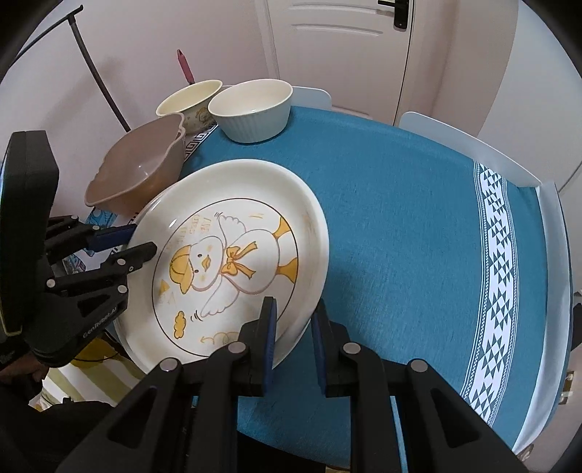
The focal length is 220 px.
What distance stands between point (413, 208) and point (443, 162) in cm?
10.5

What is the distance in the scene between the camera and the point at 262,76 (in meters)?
1.024

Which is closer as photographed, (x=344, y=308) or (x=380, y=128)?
(x=344, y=308)

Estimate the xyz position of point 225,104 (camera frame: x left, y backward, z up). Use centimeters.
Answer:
(9.3, -26.0, 20.4)

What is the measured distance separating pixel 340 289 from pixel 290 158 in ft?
0.524

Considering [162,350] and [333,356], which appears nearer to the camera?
[333,356]

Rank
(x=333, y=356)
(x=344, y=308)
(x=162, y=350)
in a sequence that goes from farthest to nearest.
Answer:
(x=344, y=308) > (x=162, y=350) > (x=333, y=356)

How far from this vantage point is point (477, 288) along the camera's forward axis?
167 mm

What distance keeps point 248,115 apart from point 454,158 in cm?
27.9

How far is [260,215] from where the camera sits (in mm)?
167

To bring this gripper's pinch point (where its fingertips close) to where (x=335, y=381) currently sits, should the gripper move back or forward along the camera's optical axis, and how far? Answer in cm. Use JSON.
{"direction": "back", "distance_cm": 6.4}

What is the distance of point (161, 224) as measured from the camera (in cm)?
17.6

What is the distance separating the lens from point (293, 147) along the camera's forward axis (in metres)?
0.256

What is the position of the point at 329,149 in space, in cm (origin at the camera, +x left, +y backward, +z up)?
(-4.6, -24.9, 12.0)

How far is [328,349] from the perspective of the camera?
77 mm

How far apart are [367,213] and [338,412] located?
184 mm

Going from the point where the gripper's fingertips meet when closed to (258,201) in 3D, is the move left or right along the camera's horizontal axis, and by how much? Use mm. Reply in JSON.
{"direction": "left", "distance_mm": 26}

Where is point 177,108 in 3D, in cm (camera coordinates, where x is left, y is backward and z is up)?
(19.3, -29.0, 23.8)

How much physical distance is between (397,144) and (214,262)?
260mm

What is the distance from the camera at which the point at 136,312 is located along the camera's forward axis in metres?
0.142

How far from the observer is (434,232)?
0.196m

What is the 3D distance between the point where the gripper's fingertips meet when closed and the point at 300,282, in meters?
0.019

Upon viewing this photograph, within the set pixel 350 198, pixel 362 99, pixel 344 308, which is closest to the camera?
pixel 344 308

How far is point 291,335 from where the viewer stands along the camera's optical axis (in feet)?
0.352

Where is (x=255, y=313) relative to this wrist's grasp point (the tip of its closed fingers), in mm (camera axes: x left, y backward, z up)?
(25, -17, -7)

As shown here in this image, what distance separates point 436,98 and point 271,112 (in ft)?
3.783

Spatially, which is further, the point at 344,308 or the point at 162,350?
the point at 344,308
